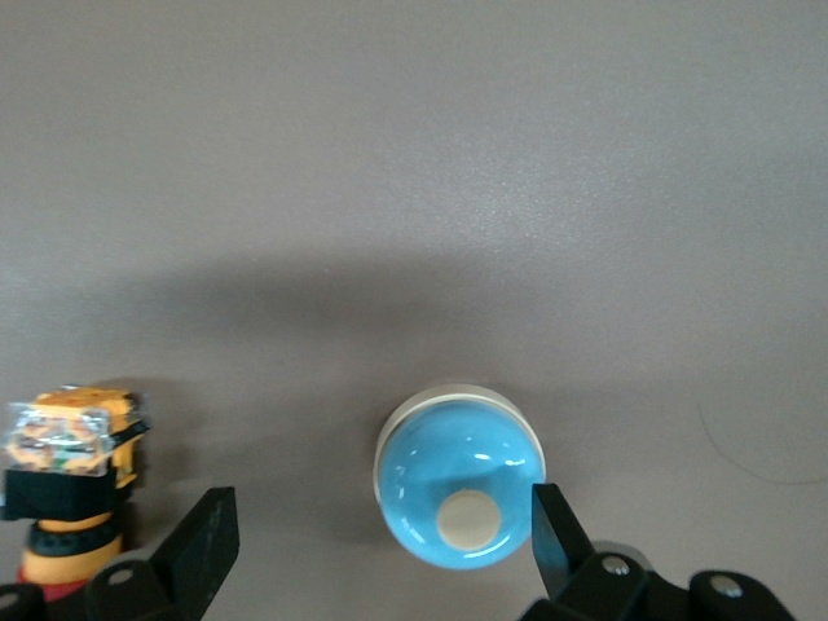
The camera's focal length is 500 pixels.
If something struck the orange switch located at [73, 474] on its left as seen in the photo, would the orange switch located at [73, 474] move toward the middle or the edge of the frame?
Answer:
The middle
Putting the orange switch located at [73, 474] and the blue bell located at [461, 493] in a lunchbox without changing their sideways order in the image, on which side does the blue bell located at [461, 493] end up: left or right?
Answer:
Right
